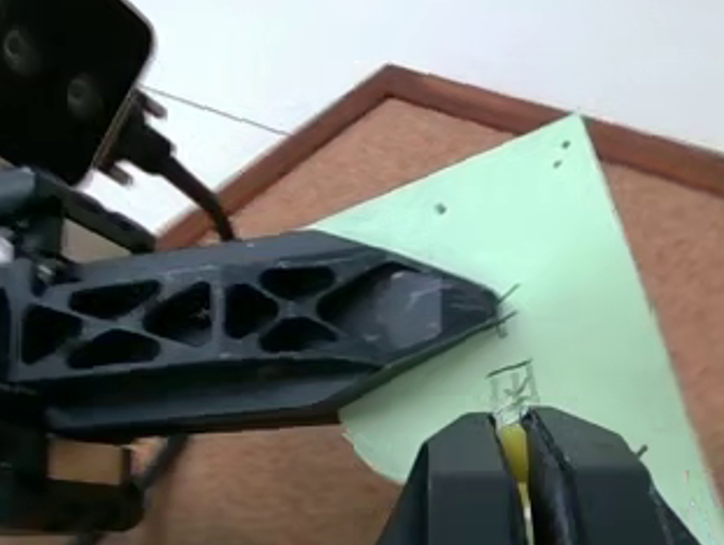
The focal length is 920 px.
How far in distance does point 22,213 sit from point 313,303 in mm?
55

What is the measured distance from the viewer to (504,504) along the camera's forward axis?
0.239 feet

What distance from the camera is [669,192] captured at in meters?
0.301

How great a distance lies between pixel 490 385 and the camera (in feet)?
0.439

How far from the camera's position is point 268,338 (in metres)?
0.135

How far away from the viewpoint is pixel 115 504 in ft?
0.511

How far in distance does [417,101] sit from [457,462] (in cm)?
32.5

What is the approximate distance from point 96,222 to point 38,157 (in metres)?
0.025

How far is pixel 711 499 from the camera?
0.400 ft

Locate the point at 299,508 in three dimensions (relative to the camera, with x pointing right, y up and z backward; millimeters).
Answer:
(-17, -65, -246)

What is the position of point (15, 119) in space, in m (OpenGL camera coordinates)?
(-0.064, 0.028, -0.177)

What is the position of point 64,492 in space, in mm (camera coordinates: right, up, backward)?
(-48, -35, -147)

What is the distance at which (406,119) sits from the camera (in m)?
0.389

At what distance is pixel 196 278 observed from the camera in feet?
0.459

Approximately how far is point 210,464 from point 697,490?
174mm

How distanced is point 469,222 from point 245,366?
0.041m

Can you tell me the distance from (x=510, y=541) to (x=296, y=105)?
38.1 centimetres

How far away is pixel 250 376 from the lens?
0.450 feet
